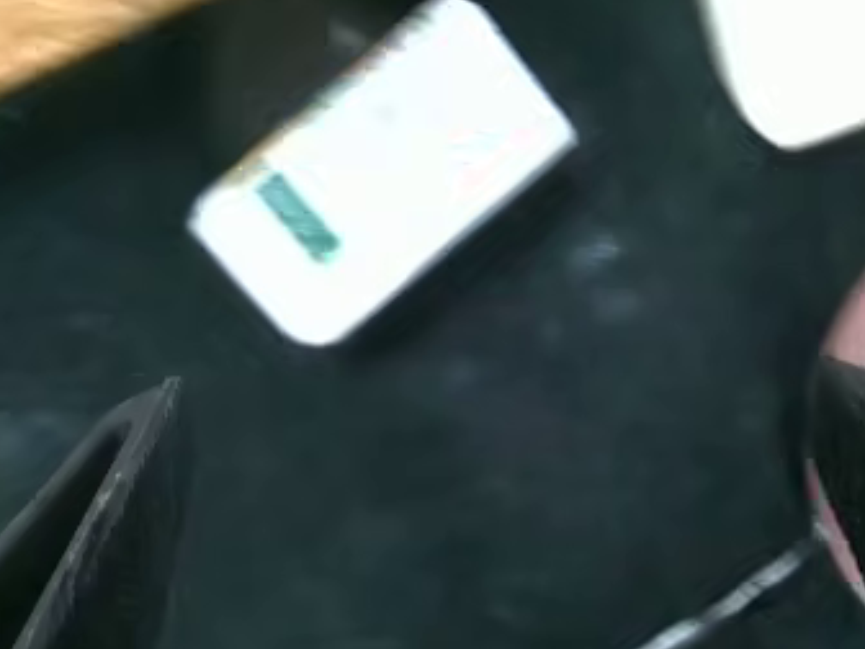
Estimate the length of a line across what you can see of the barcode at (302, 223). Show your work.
Actual span ≈ 2.2 cm
Endpoints: (265, 179), (330, 255)
Span in the image = √((330 − 265)² + (255 − 179)²) = 100 px
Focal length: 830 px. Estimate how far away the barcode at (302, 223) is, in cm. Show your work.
Distance = focal length × actual span / span in the image = 830 × 2.2 / 100 = 18.3 cm
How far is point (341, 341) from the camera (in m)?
0.230
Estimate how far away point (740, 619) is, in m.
0.253
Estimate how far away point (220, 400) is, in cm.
22.8
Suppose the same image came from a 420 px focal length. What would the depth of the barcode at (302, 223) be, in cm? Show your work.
Distance = focal length × actual span / span in the image = 420 × 2.2 / 100 = 9.2 cm
